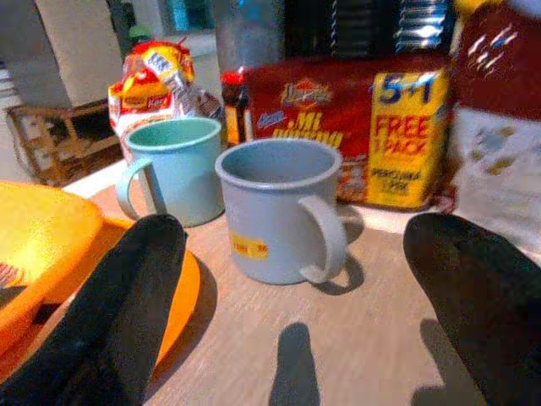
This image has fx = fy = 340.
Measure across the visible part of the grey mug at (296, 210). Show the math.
Actual size ≈ 7.4 cm
Opposite edges: (226, 214), (335, 208)
Apparent size = sqrt((335 - 226)^2 + (214 - 208)^2) = 109 px
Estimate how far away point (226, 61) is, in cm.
43.0
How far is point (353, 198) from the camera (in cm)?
32.2
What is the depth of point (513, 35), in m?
0.208
